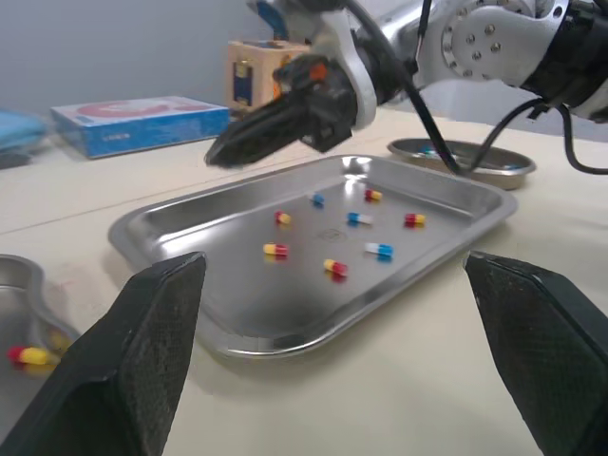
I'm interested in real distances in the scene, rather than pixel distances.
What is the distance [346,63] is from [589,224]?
0.865 ft

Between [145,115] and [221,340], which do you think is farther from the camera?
[145,115]

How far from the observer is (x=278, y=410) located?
0.532 ft

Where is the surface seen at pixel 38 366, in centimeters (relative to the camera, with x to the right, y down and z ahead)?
(-12.8, 6.6, 17.9)

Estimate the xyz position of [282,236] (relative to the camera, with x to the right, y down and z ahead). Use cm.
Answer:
(-2.0, 0.7, 31.1)

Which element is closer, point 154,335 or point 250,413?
point 154,335

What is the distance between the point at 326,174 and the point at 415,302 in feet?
0.743

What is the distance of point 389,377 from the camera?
0.179 m

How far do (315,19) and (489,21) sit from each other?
108 millimetres

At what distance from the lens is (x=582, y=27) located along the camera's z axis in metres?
0.220

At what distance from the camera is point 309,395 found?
16.9 cm

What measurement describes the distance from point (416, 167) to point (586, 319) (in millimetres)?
355

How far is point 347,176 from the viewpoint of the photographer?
0.438 m

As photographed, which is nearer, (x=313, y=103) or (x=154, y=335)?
(x=154, y=335)

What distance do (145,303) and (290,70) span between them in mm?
205

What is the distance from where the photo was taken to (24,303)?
0.215 metres

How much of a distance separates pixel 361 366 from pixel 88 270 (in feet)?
0.655

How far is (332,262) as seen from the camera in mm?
262

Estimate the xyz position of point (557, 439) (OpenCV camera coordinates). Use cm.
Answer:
(4.5, 3.8, 6.7)

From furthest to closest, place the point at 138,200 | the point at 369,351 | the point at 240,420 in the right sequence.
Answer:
the point at 138,200, the point at 369,351, the point at 240,420

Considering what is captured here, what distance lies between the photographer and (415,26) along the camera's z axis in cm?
24.9

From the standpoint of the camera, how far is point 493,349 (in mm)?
89

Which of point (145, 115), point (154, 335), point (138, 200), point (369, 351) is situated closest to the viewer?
point (154, 335)
